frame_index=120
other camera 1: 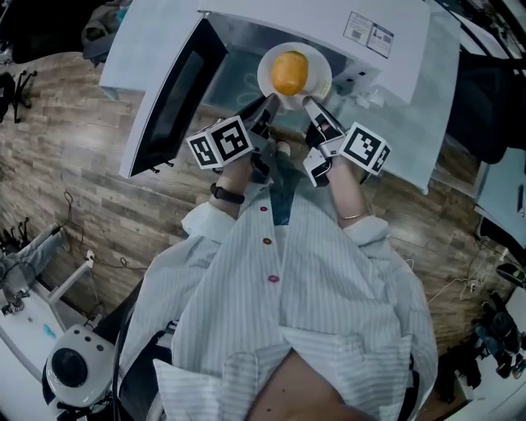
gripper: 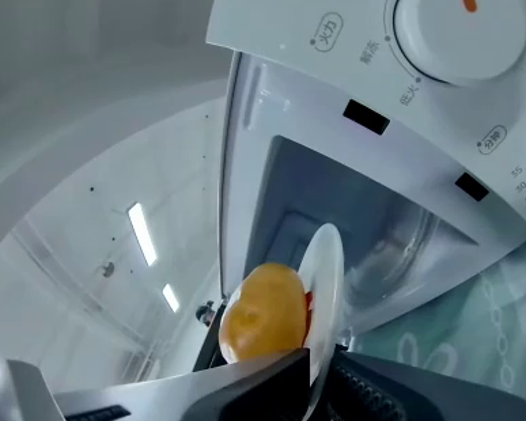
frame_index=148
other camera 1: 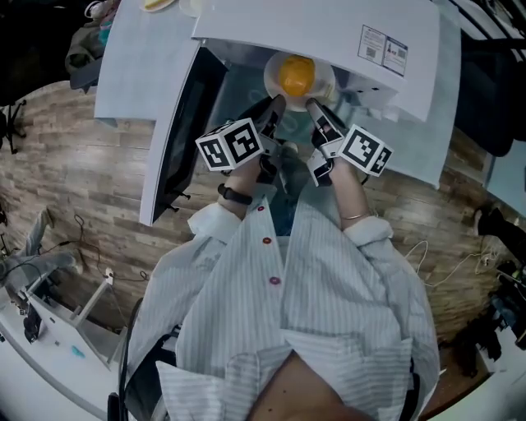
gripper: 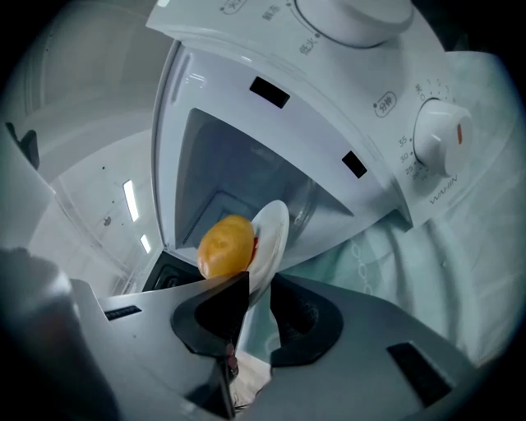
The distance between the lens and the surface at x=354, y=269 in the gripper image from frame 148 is 12.1 centimeters.
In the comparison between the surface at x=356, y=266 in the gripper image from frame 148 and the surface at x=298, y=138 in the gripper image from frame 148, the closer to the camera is the surface at x=298, y=138 in the gripper image from frame 148.
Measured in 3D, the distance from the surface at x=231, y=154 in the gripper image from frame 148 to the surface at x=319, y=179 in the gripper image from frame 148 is 30.7 centimeters.
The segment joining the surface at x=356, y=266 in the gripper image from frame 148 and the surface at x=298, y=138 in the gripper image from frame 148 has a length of 15.4 centimeters.
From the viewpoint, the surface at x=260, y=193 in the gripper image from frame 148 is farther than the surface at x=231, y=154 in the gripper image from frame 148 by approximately 9.4 centimeters.
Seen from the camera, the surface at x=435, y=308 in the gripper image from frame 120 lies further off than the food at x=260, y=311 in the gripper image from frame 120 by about 3.9 centimeters.
